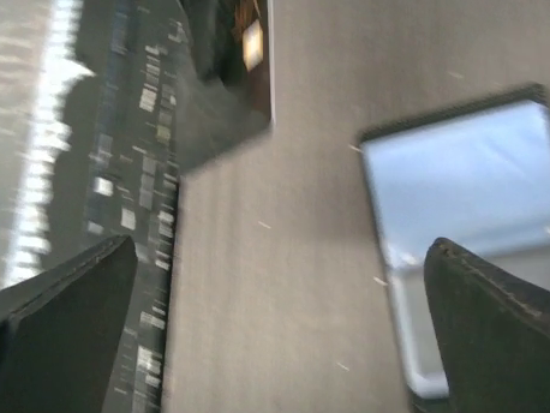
Am I, at my fingertips, closer than 10 inches to the card holder at x=479, y=216? Return JSON. -> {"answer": true}
